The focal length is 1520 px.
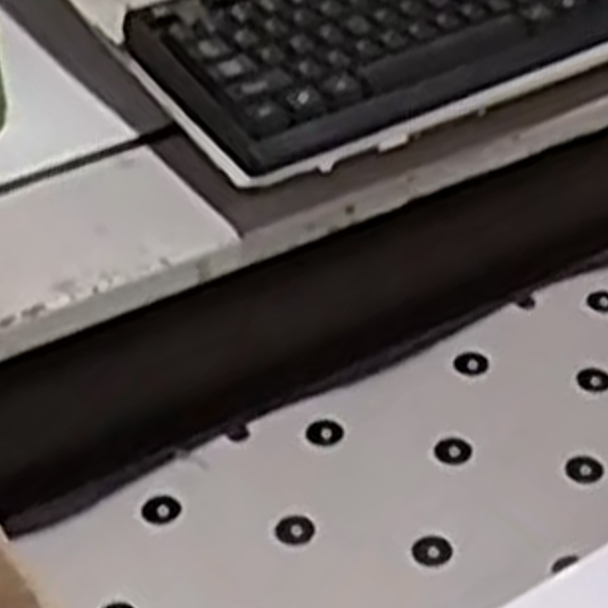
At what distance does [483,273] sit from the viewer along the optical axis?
4.692ft

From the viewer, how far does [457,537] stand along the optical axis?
0.779 m

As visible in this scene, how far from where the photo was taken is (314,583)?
2.489ft

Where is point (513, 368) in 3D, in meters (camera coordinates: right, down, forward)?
(0.120, 0.037, 0.872)

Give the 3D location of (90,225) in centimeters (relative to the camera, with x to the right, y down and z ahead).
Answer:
(-10.8, -4.0, 78.0)

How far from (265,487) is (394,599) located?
97 millimetres

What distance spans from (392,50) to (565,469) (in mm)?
245

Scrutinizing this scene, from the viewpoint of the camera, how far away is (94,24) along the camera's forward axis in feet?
2.800

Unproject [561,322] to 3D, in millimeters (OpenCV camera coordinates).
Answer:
(153, 11, 903)

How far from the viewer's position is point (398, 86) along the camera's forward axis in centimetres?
81.7

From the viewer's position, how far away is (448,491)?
0.801 meters

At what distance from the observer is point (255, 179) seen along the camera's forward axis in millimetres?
762

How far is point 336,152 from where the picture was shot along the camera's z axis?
0.778 meters

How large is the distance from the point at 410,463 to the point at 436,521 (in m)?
0.045

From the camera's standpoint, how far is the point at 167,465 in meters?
0.817
